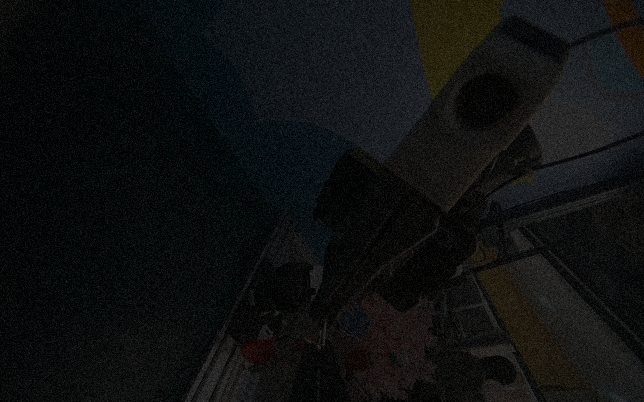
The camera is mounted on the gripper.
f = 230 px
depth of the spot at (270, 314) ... 47.4 cm
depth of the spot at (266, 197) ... 71.7 cm
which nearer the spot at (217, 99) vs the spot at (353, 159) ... The spot at (353, 159)
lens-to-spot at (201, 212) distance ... 45.8 cm
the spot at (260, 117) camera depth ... 59.8 cm
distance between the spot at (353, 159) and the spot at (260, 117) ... 53.0 cm
